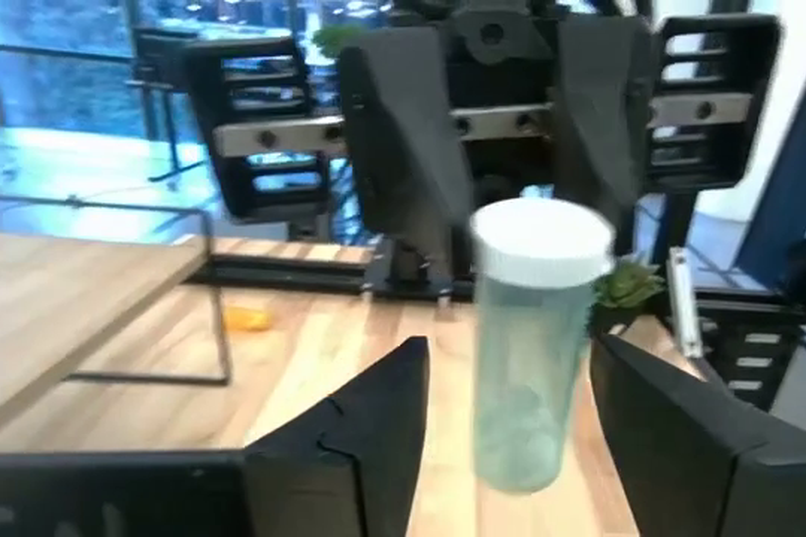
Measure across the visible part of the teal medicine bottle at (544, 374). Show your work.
Actual size ≈ 6.1 cm
Edges: (542, 197), (546, 485)
Size in pixels = √((546 - 542)² + (485 - 197)²) = 288 px
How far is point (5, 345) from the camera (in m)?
0.274
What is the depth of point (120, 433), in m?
0.415
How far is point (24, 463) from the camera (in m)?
0.035
